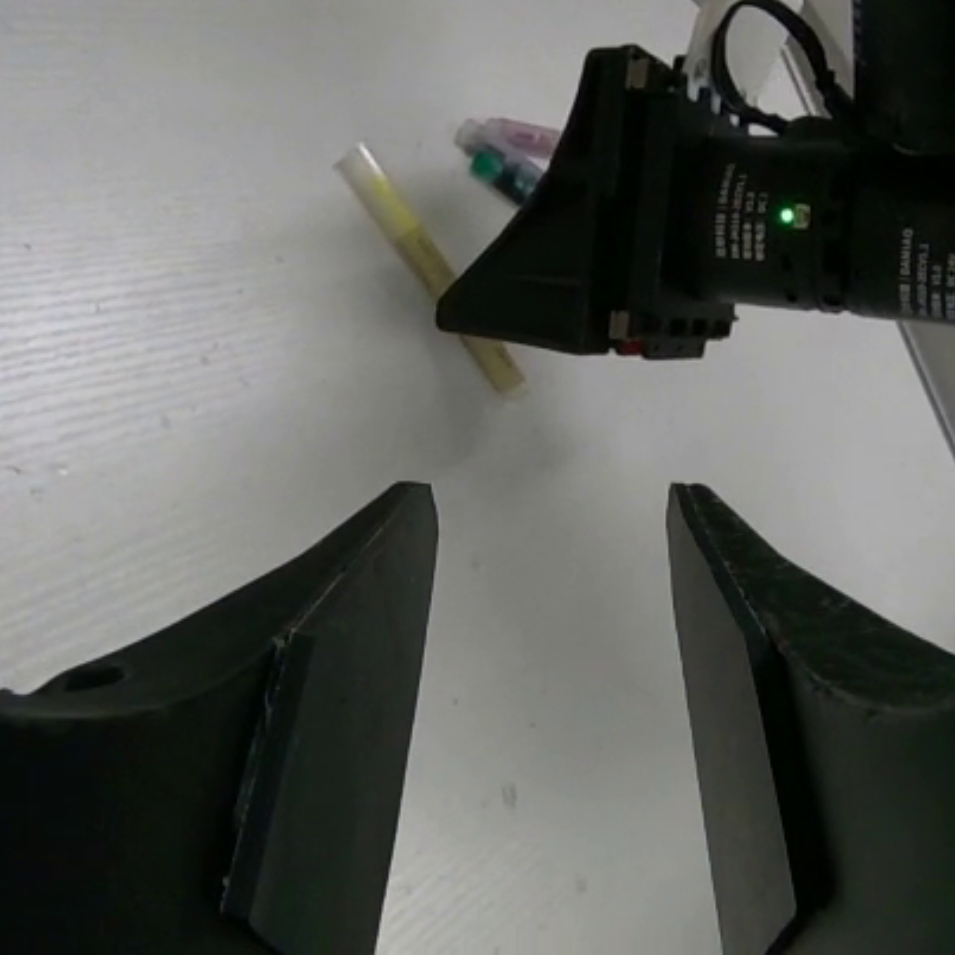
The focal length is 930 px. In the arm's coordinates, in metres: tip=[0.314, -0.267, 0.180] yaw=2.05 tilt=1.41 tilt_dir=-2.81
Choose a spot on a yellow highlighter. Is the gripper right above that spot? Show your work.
Yellow highlighter: at (359, 167)
Where the gripper would land: (160, 658)
Gap right in the image ≈ 0.036 m
Gap up in the image ≈ 0.194 m
Image right, in the arm's axes = (cos(yaw), sin(yaw)) = (cos(2.05), sin(2.05)) = (-0.461, 0.887)
Image up, in the arm's axes = (-sin(yaw), cos(yaw)) = (-0.887, -0.461)
Move = gap right × image right + gap up × image up = 0.036 × (-0.461, 0.887) + 0.194 × (-0.887, -0.461) = (-0.189, -0.058) m
Goal = tip + move = (0.314, -0.267) + (-0.189, -0.058) = (0.125, -0.325) m
Length of the move = √((-0.189)² + (-0.058)²) = 0.198 m
Lined up (within 0.02 m)? 0.198 ≥ 0.02, so no
